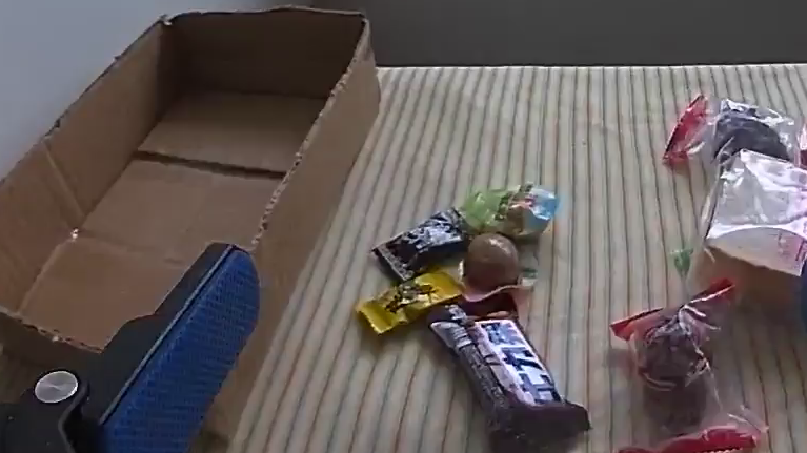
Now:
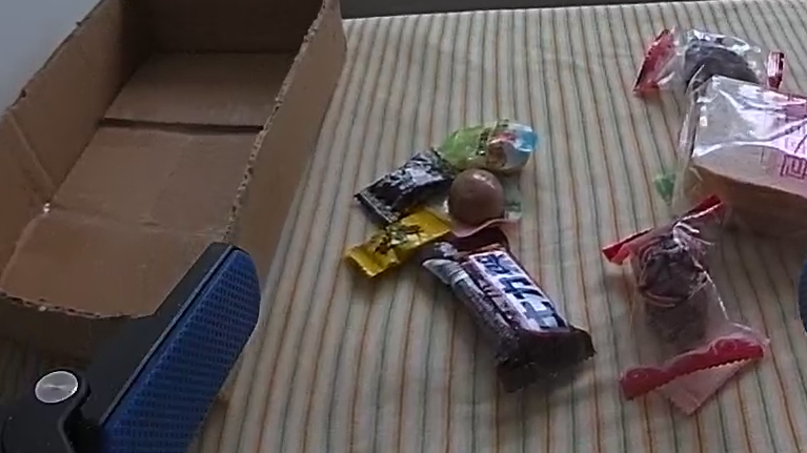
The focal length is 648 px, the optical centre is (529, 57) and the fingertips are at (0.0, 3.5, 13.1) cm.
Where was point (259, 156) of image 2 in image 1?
[280, 200]
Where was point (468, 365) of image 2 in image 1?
[463, 429]
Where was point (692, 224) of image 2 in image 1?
[700, 308]
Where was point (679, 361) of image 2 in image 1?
[671, 444]
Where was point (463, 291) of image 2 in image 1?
[465, 357]
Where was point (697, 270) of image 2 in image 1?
[697, 357]
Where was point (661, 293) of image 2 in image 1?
[659, 377]
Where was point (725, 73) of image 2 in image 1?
[754, 146]
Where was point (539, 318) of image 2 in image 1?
[535, 392]
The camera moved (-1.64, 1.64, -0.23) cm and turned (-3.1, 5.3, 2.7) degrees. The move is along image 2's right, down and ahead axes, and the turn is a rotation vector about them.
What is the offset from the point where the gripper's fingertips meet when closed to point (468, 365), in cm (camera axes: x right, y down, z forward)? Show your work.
Match in image 1: (463, 429)
Lens distortion: noticeable, but triangulation still works here
Without the rotation = (463, 429) rotated by (3.1, -5.3, -2.7) degrees = (421, 392)
Parallax in x = 421 - 468 = -47 px
Pixels from centre = 421 - 529 = -108 px
Depth = (focal length · move right - pixels from centre · move ahead) / parallax = (648 · (-1.64) - (-108) · (-0.23)) / (-47) = (-1062.72 - 24.84) / (-47) = -1087.56 / (-47) = 23.1 cm
Right of the camera ≈ -2.3 cm
Down from the camera ≈ 12.0 cm
Offset = (right, down, depth) - fingertips = (-2.3, 12.0, 23.1) - (0.0, 3.5, 13.1) = (-2.3, 8.5, 10.0) cm
Is that point where the fingertips would close? no
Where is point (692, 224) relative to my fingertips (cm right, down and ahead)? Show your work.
Match in image 1: (700, 308)
Lens distortion: too large to triangulate
Estimated depth ≈ 25.7 cm
Right of the camera ≈ 6.8 cm
Down from the camera ≈ 6.9 cm
Offset = (right, down, depth) - fingertips = (6.8, 6.9, 25.7) - (0.0, 3.5, 13.1) = (6.8, 3.4, 12.6) cm
Is that point where the fingertips would close? no
